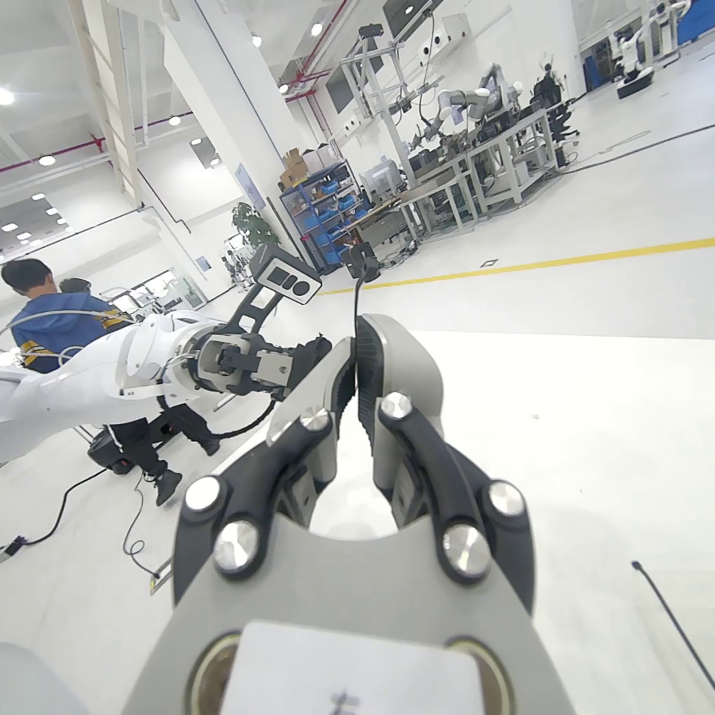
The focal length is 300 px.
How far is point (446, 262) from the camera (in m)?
3.103
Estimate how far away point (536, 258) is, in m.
2.229
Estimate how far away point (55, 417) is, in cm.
38.9
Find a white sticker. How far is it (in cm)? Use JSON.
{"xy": [288, 669], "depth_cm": 4.4}
